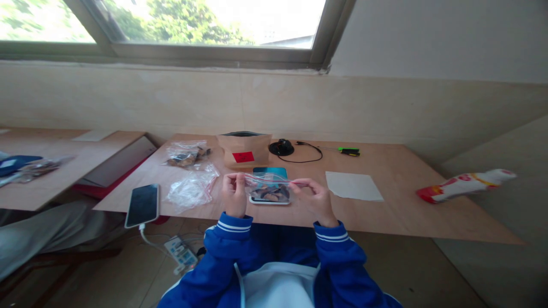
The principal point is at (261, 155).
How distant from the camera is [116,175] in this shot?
660mm

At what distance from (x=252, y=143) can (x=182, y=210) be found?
13.44 inches

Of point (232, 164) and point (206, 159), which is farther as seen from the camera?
point (206, 159)

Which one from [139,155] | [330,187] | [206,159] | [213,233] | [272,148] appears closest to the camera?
[213,233]

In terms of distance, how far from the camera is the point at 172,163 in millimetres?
564

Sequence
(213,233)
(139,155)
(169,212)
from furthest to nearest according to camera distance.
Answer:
1. (139,155)
2. (169,212)
3. (213,233)

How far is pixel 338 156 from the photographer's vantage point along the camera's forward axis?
63.0 centimetres

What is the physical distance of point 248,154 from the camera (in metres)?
0.470

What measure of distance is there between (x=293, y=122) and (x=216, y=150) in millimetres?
405

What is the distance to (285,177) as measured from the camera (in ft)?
1.610

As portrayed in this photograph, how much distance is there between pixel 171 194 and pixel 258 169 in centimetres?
30.9

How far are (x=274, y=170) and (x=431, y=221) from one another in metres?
0.503

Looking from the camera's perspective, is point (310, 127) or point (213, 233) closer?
point (213, 233)

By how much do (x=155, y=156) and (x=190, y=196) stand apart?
12.46 inches

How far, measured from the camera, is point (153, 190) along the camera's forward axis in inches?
18.04

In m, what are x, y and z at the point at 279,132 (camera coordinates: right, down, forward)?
(0.092, -0.154, 0.692)

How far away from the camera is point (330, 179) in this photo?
0.527 metres

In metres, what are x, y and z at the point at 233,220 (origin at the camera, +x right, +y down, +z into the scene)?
(-0.056, 0.174, 0.271)

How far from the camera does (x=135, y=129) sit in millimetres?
767

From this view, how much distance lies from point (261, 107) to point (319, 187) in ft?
1.600

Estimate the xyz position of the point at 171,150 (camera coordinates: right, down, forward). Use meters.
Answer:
(-0.394, -0.029, 0.600)

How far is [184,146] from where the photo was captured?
1.961 feet
